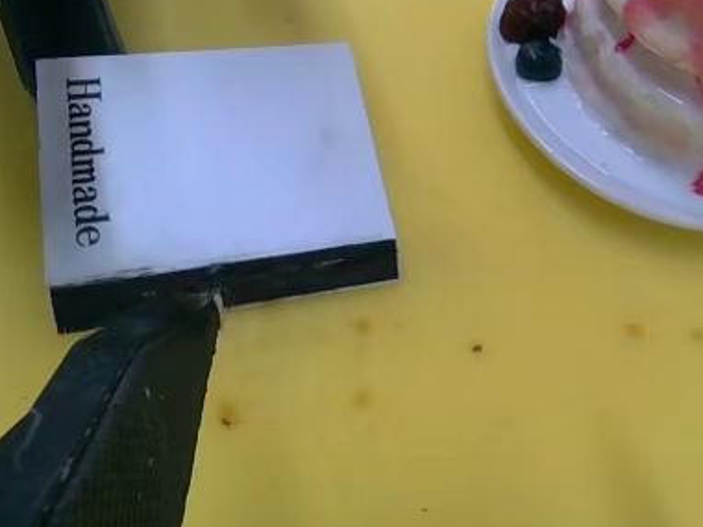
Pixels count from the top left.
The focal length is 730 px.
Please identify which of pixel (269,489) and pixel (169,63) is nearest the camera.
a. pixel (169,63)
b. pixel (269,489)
b
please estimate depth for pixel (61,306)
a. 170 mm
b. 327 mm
a
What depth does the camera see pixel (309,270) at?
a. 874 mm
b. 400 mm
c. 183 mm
c
